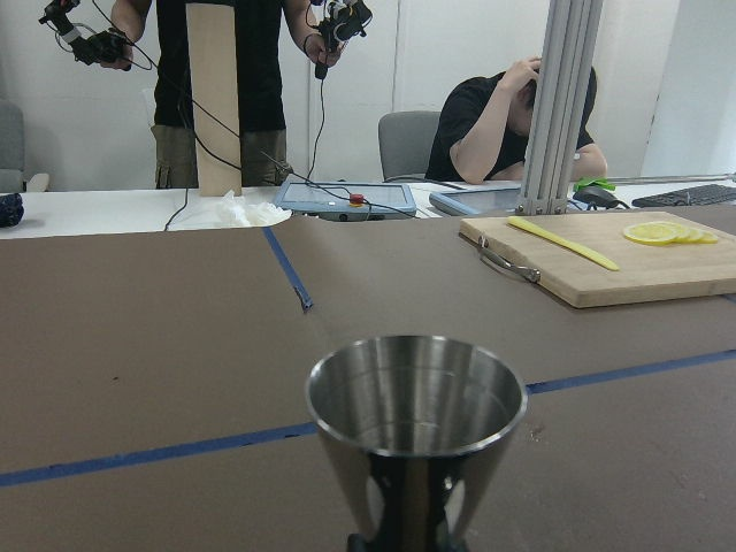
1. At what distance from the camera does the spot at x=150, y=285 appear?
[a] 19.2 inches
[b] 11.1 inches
a
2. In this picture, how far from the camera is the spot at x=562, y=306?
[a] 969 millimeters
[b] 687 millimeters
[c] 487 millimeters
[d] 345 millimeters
c
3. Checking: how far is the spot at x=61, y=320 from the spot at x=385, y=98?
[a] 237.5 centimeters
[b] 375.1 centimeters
a
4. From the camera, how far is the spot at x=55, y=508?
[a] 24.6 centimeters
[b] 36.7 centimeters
a
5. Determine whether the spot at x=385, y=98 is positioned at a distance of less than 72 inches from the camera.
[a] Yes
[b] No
b
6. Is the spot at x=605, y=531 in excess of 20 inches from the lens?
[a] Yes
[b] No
b
